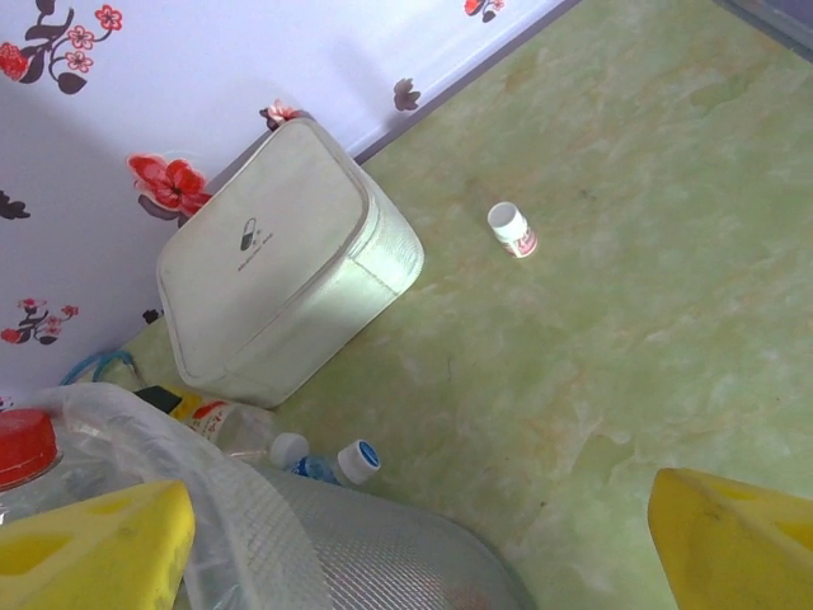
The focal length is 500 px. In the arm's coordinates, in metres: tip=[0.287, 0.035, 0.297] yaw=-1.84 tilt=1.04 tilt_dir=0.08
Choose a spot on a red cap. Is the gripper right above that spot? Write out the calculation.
Red cap: pixel (27, 431)
Where the gripper would land: (653, 551)
Gap right in the picture ≈ -0.158 m
Gap up in the picture ≈ 0.035 m
Picture right, in the arm's axes = (cos(yaw), sin(yaw)) = (cos(-1.84), sin(-1.84)) = (-0.266, -0.964)
Picture up, in the arm's axes = (-sin(yaw), cos(yaw)) = (0.964, -0.266)
Move = gap right × picture right + gap up × picture up = -0.158 × (-0.266, -0.964) + 0.035 × (0.964, -0.266) = (0.076, 0.143) m
Target = tip + move = (0.287, 0.035) + (0.076, 0.143) = (0.363, 0.178) m
Length of the move = √(0.076² + 0.143²) = 0.162 m
Lined up (within 0.02 m)? 0.162 ≥ 0.02, so no
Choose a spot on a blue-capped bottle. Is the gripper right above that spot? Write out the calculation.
Blue-capped bottle: pixel (357, 463)
Where the gripper would land: (653, 551)
Gap right in the picture ≈ -0.200 m
Gap up in the picture ≈ 0.071 m
Picture right, in the arm's axes = (cos(yaw), sin(yaw)) = (cos(-1.84), sin(-1.84)) = (-0.266, -0.964)
Picture up, in the arm's axes = (-sin(yaw), cos(yaw)) = (0.964, -0.266)
Move = gap right × picture right + gap up × picture up = -0.200 × (-0.266, -0.964) + 0.071 × (0.964, -0.266) = (0.122, 0.174) m
Target = tip + move = (0.287, 0.035) + (0.122, 0.174) = (0.409, 0.209) m
Length of the move = √(0.122² + 0.174²) = 0.213 m
Lined up (within 0.02 m)? 0.213 ≥ 0.02, so no
